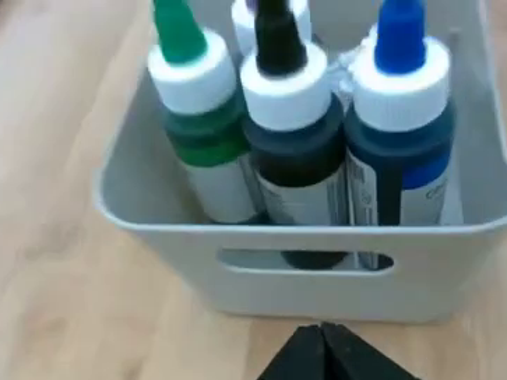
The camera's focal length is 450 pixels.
Question: left or right of the gripper, the bottle @ (400, 120)?
Answer: right

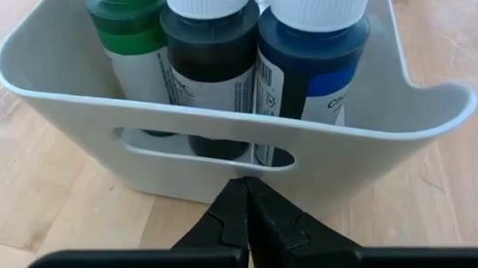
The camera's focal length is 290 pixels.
Question: left or right of the gripper, the bottle @ (313, 23)?
Answer: right

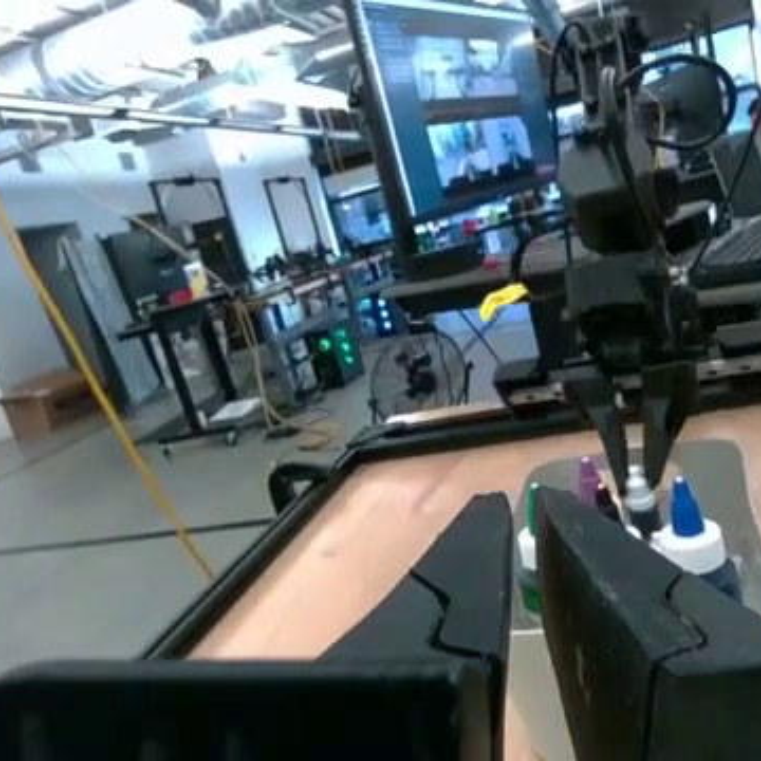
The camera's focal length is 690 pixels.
Question: left or right of the gripper, the bottle @ (688, 542)?
Answer: right

